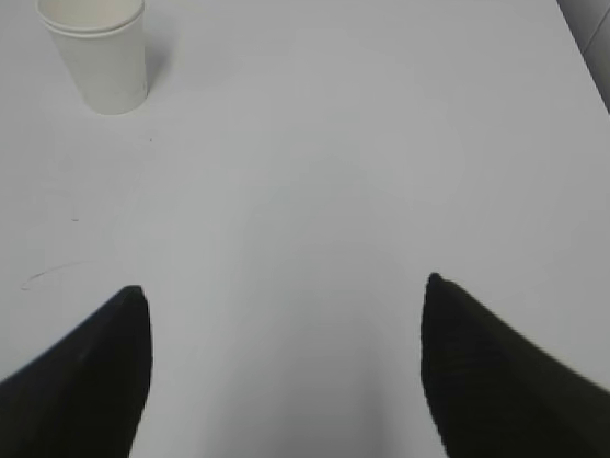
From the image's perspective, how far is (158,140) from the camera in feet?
1.382

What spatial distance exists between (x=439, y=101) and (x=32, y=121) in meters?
0.343

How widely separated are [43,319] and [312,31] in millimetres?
355

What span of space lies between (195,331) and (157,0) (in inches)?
13.86

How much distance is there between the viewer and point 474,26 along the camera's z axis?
1.802ft

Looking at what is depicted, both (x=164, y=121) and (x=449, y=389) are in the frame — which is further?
(x=164, y=121)

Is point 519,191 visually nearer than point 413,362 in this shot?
No

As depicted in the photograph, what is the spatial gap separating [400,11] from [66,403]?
1.809ft

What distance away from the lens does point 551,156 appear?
454 mm

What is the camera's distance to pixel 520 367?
0.085 meters

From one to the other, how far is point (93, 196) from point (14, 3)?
251mm

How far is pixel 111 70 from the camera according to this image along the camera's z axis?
0.390m

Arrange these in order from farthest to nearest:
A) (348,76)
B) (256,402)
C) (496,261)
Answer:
(348,76) > (496,261) > (256,402)

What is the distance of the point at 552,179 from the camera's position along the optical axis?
439 millimetres

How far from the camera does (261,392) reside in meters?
0.322

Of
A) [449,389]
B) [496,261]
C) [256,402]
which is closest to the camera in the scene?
[449,389]

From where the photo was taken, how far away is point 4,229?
1.193ft

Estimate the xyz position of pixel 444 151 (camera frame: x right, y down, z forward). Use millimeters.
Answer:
(115, -64, 445)

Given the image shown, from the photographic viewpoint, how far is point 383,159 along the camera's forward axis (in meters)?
0.434

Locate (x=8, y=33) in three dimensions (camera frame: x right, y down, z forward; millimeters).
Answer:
(-266, -176, 472)

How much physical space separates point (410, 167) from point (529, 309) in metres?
0.138

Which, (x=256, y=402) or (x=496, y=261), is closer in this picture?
(x=256, y=402)

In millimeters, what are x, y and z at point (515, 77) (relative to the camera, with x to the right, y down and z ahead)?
(198, -143, 508)
